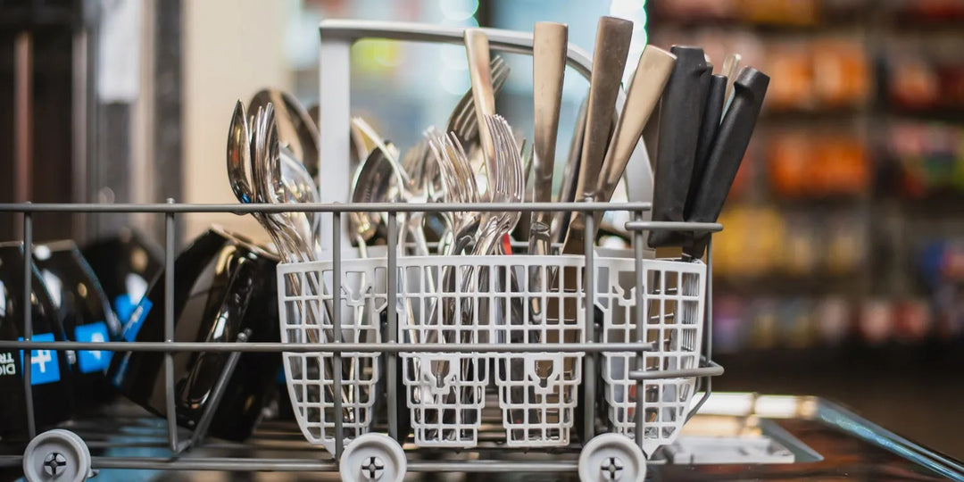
[INFO] range to the knife with beige handle located at 592,149: 65 centimetres
[INFO] the knife with black handle located at 677,140 depth value: 62 centimetres
[INFO] the knife located at 545,135 distance from lens: 65 centimetres
[INFO] distance from camera to the white plastic utensil basket located at 501,322: 64 centimetres
[INFO] the surface at 185,308 camera distance: 69 centimetres
